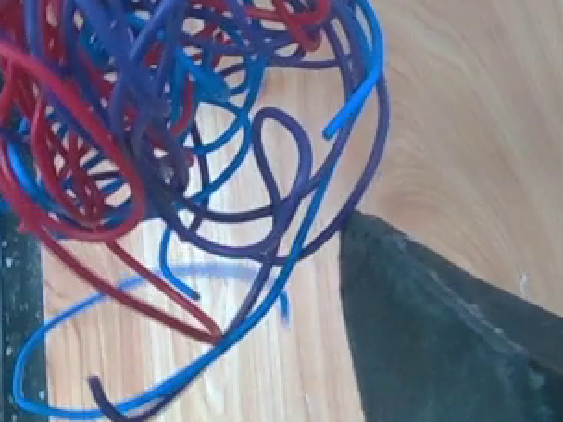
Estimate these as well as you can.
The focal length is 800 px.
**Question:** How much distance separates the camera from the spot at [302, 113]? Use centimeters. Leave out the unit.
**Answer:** 33

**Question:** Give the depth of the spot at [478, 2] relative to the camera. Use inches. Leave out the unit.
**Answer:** 12

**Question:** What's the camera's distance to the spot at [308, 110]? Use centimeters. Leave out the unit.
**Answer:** 33

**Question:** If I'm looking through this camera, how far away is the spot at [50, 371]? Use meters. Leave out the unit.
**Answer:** 0.35

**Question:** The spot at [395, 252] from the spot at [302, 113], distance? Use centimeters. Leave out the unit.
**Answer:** 21

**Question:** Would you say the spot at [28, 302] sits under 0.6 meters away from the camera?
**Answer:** Yes

